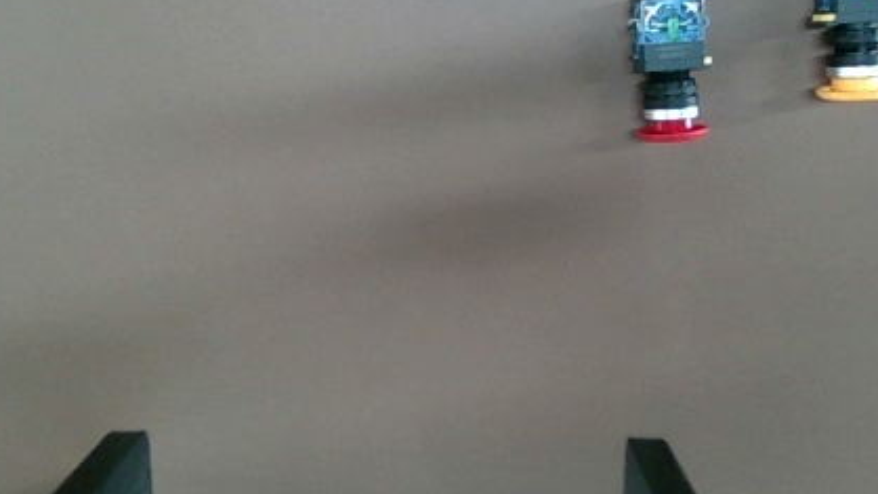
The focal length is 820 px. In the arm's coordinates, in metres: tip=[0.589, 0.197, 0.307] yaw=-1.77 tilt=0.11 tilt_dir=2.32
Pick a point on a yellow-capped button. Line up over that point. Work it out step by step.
Yellow-capped button: at (858, 32)
Spot straight below the gripper: (457, 157)
Error right in the image ≈ 0.210 m
Error up in the image ≈ 0.070 m
Image right, in the arm's axes = (cos(yaw), sin(yaw)) = (cos(-1.77), sin(-1.77)) = (-0.198, -0.980)
Image up, in the arm's axes = (-sin(yaw), cos(yaw)) = (0.980, -0.198)
Move = error right * image right + error up * image up = 0.210 * (-0.198, -0.980) + 0.070 * (0.980, -0.198) = (0.027, -0.220) m
Goal = tip + move = (0.589, 0.197) + (0.027, -0.220) = (0.616, -0.023) m
Distance to move = sqrt(0.027^2 + (-0.220)^2) = 0.222 m
Lined up before moving (within 0.02 m)? 0.222 >= 0.02, so no
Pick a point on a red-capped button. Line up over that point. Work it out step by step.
Red-capped button: at (669, 70)
Spot straight below the gripper: (457, 157)
Error right in the image ≈ 0.114 m
Error up in the image ≈ 0.051 m
Image right, in the arm's axes = (cos(yaw), sin(yaw)) = (cos(-1.77), sin(-1.77)) = (-0.198, -0.980)
Image up, in the arm's axes = (-sin(yaw), cos(yaw)) = (0.980, -0.198)
Move = error right * image right + error up * image up = 0.114 * (-0.198, -0.980) + 0.051 * (0.980, -0.198) = (0.027, -0.122) m
Goal = tip + move = (0.589, 0.197) + (0.027, -0.122) = (0.616, 0.075) m
Distance to move = sqrt(0.027^2 + (-0.122)^2) = 0.125 m
Lined up before moving (within 0.02 m)? 0.125 >= 0.02, so no
